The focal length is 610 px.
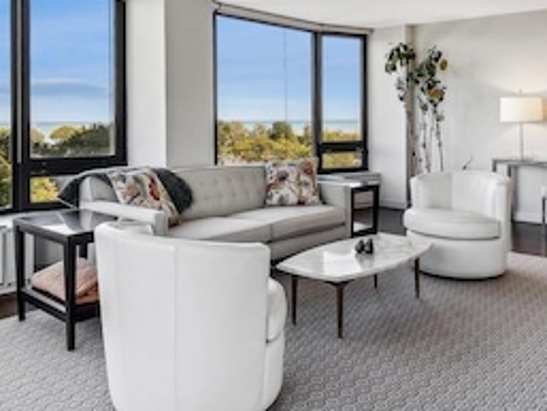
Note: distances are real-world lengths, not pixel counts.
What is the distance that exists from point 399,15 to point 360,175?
2.15 m

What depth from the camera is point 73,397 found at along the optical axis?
9.56ft

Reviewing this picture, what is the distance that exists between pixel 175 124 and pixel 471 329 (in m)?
2.74

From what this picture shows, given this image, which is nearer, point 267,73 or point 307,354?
point 307,354

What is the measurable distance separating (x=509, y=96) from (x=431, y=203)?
2.65 m

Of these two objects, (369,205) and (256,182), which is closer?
(256,182)

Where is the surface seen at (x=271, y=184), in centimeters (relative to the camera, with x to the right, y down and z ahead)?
(-2, -21, 532)

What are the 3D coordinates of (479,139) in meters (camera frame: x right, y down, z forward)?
(2.52, -0.83, 7.44)

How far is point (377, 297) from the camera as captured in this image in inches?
171

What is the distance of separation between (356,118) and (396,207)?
129 centimetres

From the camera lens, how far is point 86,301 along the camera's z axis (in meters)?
3.50

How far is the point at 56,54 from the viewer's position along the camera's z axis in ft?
16.3

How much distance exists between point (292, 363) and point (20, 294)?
183cm

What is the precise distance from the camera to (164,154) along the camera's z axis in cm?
502

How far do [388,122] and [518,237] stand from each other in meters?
2.41

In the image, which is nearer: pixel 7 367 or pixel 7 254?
pixel 7 367

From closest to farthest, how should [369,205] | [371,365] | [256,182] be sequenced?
[371,365], [256,182], [369,205]

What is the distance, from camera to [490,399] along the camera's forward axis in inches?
113

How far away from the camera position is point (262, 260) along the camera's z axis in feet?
7.95

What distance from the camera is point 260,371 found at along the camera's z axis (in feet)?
8.55

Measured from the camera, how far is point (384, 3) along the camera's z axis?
6259 millimetres

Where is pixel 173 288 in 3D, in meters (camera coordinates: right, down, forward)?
(-0.38, 0.30, 2.39)

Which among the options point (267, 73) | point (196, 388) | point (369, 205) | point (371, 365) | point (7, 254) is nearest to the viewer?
point (196, 388)
